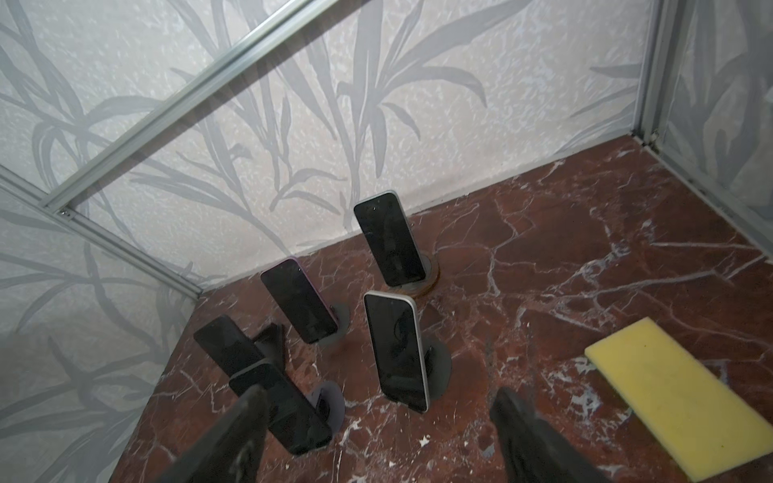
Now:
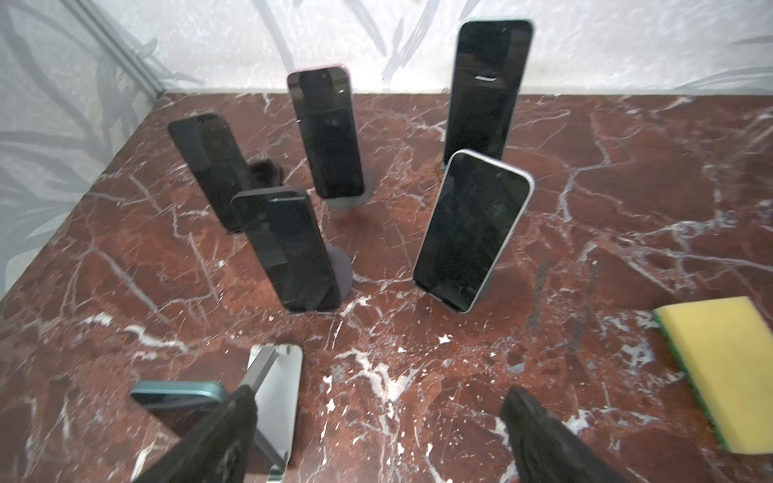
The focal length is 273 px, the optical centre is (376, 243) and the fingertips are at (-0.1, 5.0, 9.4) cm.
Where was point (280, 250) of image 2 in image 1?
[272, 407]
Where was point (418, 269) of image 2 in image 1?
[383, 385]
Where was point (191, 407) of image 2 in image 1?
out of view
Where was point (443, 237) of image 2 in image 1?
[385, 354]
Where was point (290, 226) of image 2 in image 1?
[272, 387]
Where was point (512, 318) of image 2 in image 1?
[474, 401]
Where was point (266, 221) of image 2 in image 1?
[256, 389]
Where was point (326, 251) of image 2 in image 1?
[304, 396]
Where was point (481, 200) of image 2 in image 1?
[387, 324]
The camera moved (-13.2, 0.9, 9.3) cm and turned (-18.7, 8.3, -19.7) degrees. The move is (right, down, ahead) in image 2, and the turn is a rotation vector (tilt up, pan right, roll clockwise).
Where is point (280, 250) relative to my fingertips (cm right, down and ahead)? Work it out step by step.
In image 1: (272, 407)
Lens distortion: small
Corrected for the turn = (272, 407) rotated by (18.7, -8.3, 19.7) degrees = (205, 264)
Disparity in x = 205 - 280 = -75 px
Pixels from centre = 205 - 376 = -171 px
Depth = (focal length * move right - pixels from centre * move ahead) / disparity = (273 * (-13.2) - (-171) * 9.3) / (-75) = (-3603.6 - (-1590.3)) / (-75) = -2013.3 / (-75) = 26.8 cm
Right of the camera = (x - centre x) * depth / focal length = (280 - 376) * 26.8 / 273 = -9.4 cm
Down from the camera = (y - centre y) * depth / focal length = (250 - 243) * 26.8 / 273 = 0.7 cm
From the fingertips = (right, down, depth) - fingertips = (-9.4, 0.7, 26.8) - (-0.1, 5.0, 9.4) = (-9.3, -4.3, 17.4) cm
Is that point where the fingertips would close? no
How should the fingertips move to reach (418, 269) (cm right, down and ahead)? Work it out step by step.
In image 1: (383, 385)
Lens distortion: small
Corrected for the turn = (383, 385) rotated by (18.7, -8.3, 19.7) degrees = (315, 276)
Disparity in x = 315 - 418 = -103 px
Pixels from centre = 315 - 376 = -61 px
Depth = (focal length * move right - pixels from centre * move ahead) / disparity = (273 * (-13.2) - (-61) * 9.3) / (-103) = (-3603.6 - (-567.3)) / (-103) = -3036.3 / (-103) = 29.5 cm
Right of the camera: about 4.5 cm
Down from the camera: about 2.6 cm
From the fingertips = (right, down, depth) - fingertips = (4.5, 2.6, 29.5) - (-0.1, 5.0, 9.4) = (4.6, -2.4, 20.1) cm
Is that point where the fingertips would close? no
